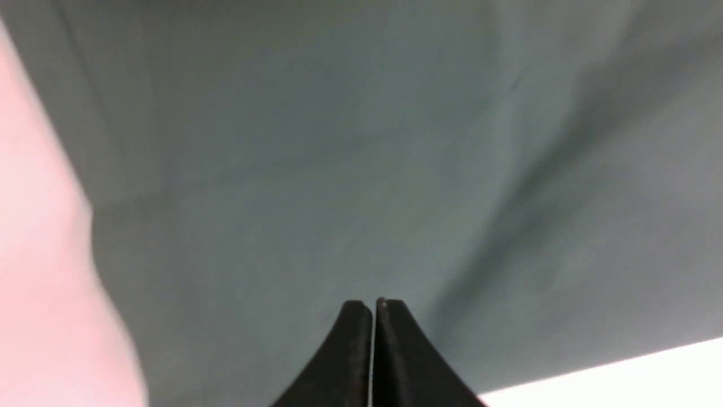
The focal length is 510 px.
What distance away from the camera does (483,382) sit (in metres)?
0.21

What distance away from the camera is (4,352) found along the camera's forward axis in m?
0.20

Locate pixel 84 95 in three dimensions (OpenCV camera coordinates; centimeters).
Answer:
(-9.4, -3.9, 17.2)

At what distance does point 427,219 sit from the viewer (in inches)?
7.49

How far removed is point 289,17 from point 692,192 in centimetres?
16.0

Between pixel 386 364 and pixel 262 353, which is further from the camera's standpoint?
pixel 262 353

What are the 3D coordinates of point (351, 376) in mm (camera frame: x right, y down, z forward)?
(-2, 27, 82)

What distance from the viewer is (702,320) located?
8.20 inches

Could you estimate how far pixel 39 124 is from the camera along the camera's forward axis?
17.5cm

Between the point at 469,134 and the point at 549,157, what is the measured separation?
31mm

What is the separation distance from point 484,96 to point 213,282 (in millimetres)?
121

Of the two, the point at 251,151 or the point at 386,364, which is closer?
the point at 386,364

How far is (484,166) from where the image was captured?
187 millimetres

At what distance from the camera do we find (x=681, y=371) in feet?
0.70

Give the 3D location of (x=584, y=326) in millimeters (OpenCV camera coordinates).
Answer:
(89, 47, 207)

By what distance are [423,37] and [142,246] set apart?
12.6 cm

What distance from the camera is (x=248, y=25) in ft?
0.54

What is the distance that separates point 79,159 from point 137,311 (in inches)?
2.42

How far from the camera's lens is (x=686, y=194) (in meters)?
0.19

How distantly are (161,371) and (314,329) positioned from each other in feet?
0.21
